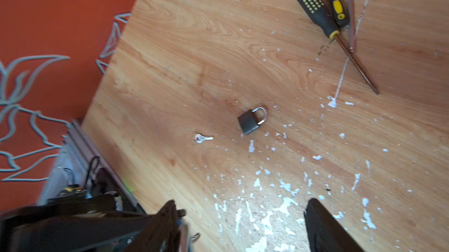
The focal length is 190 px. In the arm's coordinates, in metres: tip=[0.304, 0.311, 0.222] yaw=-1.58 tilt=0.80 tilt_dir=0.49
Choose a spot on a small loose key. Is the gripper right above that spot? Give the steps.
Small loose key: at (203, 138)
Where the gripper would land: (302, 167)
Gap right in the image ≈ -0.177 m
Gap up in the image ≈ 0.043 m
Image right, in the arm's axes = (cos(yaw), sin(yaw)) = (cos(-1.58), sin(-1.58)) = (-0.009, -1.000)
Image up, in the arm's axes = (-sin(yaw), cos(yaw)) = (1.000, -0.009)
Move = gap right × image right + gap up × image up = -0.177 × (-0.009, -1.000) + 0.043 × (1.000, -0.009) = (0.045, 0.177) m
Target = tip + move = (0.304, 0.311) + (0.045, 0.177) = (0.349, 0.488) m
Length of the move = √(0.045² + 0.177²) = 0.183 m
Lined up (within 0.02 m)? 0.183 ≥ 0.02, so no
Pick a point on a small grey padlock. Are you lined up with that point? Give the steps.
Small grey padlock: at (251, 120)
Where the gripper would land: (302, 167)
Gap right in the image ≈ -0.074 m
Gap up in the image ≈ 0.068 m
Image right, in the arm's axes = (cos(yaw), sin(yaw)) = (cos(-1.58), sin(-1.58)) = (-0.009, -1.000)
Image up, in the arm's axes = (-sin(yaw), cos(yaw)) = (1.000, -0.009)
Move = gap right × image right + gap up × image up = -0.074 × (-0.009, -1.000) + 0.068 × (1.000, -0.009) = (0.069, 0.073) m
Target = tip + move = (0.304, 0.311) + (0.069, 0.073) = (0.373, 0.384) m
Length of the move = √(0.069² + 0.073²) = 0.100 m
Lined up (within 0.02 m)? 0.100 ≥ 0.02, so no
